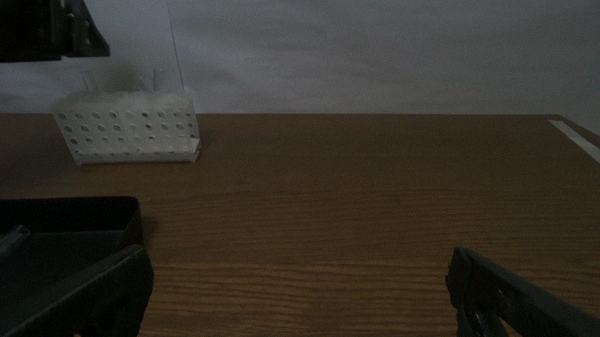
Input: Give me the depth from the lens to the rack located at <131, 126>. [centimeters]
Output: 43.4
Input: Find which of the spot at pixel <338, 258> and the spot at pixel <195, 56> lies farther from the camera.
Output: spot at pixel <195, 56>
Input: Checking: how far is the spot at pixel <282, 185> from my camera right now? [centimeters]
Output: 42.1
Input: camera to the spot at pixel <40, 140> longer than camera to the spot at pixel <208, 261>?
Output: yes
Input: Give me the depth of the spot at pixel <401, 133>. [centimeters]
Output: 56.2
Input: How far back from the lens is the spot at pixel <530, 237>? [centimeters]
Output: 34.4
